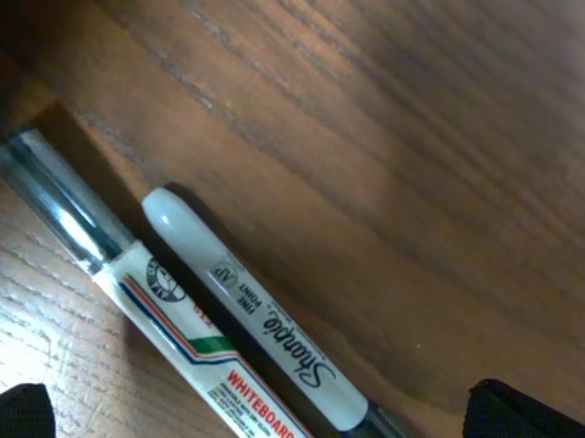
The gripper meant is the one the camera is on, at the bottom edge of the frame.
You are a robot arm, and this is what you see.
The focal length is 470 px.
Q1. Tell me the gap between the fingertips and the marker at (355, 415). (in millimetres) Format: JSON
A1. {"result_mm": 50}

